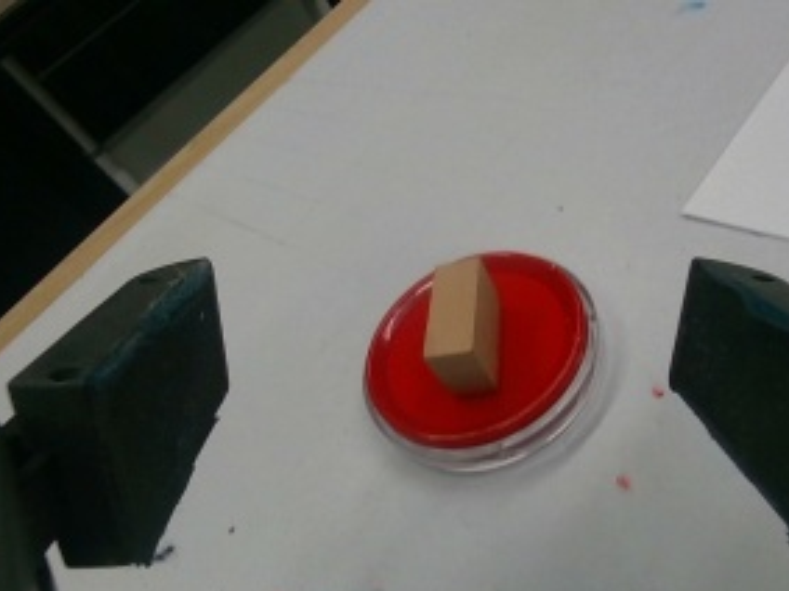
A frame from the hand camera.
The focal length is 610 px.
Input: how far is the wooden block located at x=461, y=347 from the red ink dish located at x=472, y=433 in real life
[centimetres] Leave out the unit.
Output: 3
